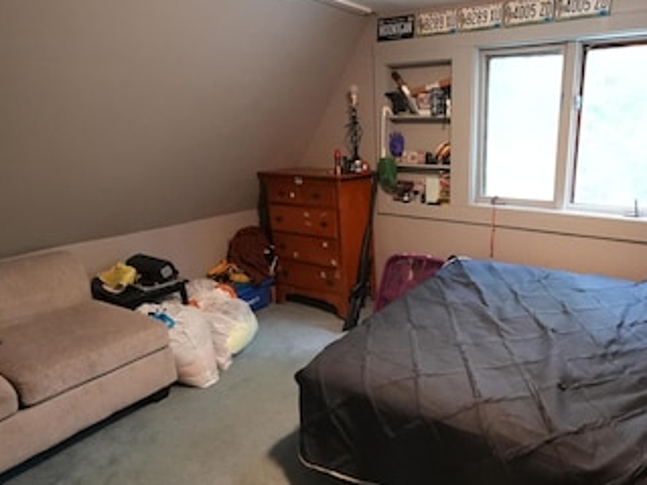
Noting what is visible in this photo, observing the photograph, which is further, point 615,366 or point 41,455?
point 41,455

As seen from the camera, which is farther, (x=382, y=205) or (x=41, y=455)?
(x=382, y=205)

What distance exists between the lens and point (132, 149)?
3084 millimetres

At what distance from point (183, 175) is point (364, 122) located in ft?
4.48

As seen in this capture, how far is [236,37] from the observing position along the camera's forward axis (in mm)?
2825

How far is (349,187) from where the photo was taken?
344 cm

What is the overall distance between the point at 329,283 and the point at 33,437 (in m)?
1.94

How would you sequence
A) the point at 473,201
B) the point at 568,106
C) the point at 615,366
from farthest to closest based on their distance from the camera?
1. the point at 473,201
2. the point at 568,106
3. the point at 615,366

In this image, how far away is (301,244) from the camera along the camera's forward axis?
374cm

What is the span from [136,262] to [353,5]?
2.24 m

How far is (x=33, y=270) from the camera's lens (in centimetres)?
302

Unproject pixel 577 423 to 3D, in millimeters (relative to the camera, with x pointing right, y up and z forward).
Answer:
(815, -580, 1274)

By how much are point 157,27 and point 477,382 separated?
2.26m

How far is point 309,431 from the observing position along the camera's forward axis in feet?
6.04

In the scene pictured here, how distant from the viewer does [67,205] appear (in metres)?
3.15

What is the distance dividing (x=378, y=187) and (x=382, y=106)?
2.05ft

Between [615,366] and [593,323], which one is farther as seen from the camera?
[593,323]

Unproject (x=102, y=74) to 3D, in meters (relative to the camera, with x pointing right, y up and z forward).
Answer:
(-0.99, 0.81, 2.60)

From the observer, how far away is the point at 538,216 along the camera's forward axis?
9.35 feet

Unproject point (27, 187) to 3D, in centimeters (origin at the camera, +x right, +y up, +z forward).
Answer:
(-145, 28, 290)

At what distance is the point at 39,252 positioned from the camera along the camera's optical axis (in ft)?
10.7

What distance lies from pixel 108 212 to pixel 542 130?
2924 mm

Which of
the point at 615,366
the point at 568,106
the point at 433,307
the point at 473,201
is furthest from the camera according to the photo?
the point at 473,201
